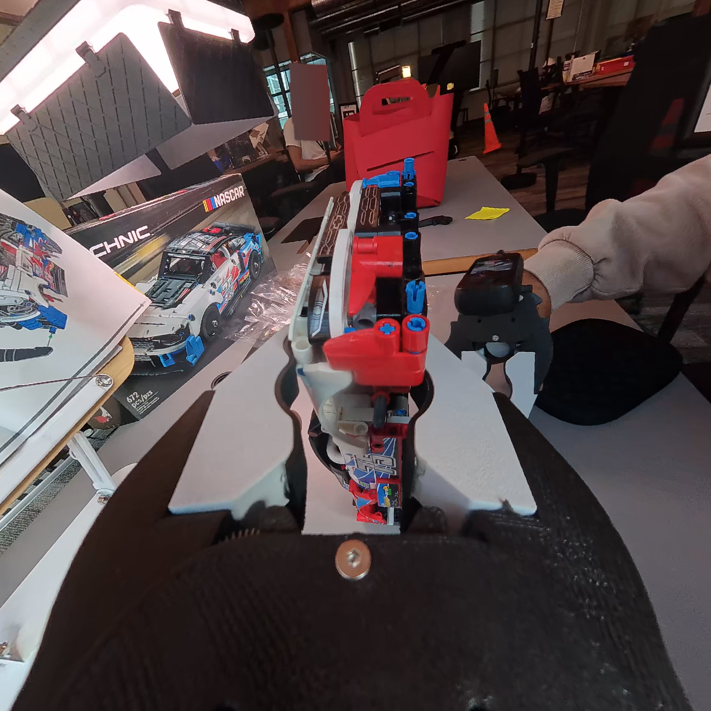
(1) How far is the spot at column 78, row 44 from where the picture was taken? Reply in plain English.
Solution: The distance from the camera to the spot at column 78, row 44 is 25.7 centimeters.
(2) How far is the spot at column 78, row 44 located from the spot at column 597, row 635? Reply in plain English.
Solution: The distance separating the spot at column 78, row 44 and the spot at column 597, row 635 is roughly 46.5 centimeters.
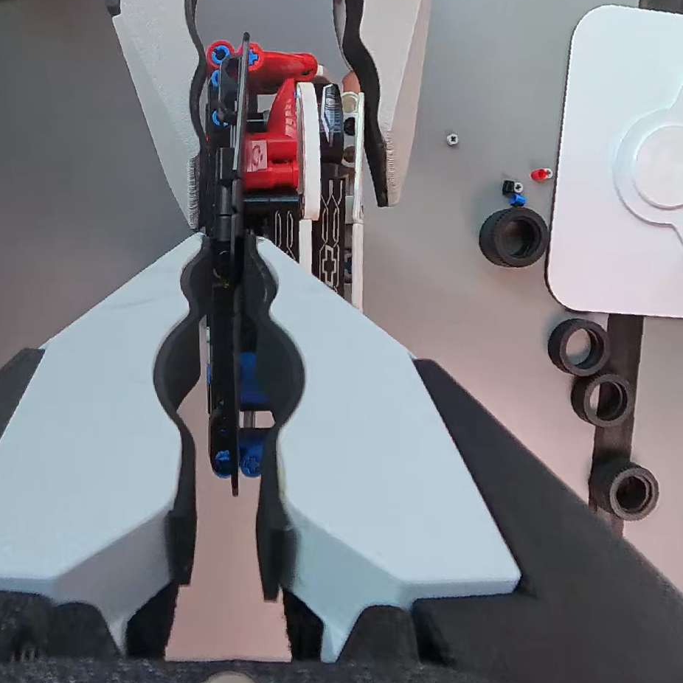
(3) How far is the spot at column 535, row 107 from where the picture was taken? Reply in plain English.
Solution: The distance from the camera to the spot at column 535, row 107 is 46.6 centimeters.
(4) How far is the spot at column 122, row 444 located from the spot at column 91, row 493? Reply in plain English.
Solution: The distance separating the spot at column 122, row 444 and the spot at column 91, row 493 is roughly 0.8 centimeters.
